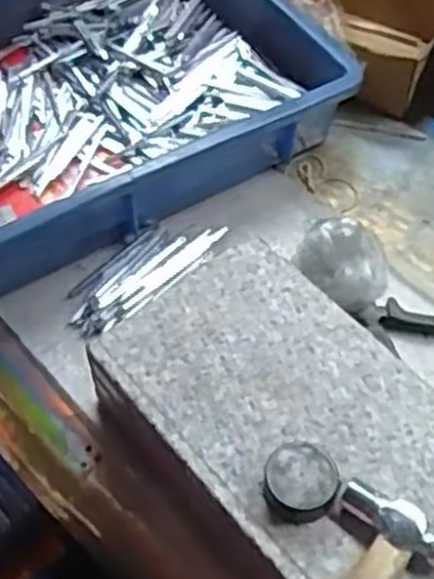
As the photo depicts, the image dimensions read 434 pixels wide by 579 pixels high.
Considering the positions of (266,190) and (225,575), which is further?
(266,190)

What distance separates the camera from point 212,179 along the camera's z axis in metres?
0.66

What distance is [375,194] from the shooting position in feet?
2.21

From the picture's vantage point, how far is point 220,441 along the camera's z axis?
1.523 feet

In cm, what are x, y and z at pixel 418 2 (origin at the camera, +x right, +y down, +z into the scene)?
(18.8, -26.9, 76.4)

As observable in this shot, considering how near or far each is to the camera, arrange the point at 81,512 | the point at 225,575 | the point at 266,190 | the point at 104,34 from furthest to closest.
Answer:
1. the point at 104,34
2. the point at 266,190
3. the point at 81,512
4. the point at 225,575

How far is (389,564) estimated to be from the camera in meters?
0.41

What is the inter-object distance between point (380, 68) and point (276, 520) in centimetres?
40.9

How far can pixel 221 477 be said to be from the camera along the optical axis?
1.481 feet

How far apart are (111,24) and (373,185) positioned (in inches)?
11.81

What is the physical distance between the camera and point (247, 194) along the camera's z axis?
2.207 feet

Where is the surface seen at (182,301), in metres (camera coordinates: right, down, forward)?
(-0.023, 0.008, 0.520)

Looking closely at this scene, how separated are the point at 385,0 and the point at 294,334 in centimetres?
41.3

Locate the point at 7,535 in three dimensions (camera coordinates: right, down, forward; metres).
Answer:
(-0.193, 0.226, 0.733)

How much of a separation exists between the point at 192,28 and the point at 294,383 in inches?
16.14

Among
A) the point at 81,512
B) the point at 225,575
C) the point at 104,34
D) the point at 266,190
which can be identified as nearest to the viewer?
the point at 225,575

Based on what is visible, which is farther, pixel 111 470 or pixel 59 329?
pixel 59 329

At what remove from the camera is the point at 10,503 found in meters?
0.75

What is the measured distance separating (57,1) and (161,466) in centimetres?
49.2

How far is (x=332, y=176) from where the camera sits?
0.69 metres

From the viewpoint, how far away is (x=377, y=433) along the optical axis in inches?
18.28

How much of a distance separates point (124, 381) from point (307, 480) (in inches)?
5.08

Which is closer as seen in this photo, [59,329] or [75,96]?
[59,329]
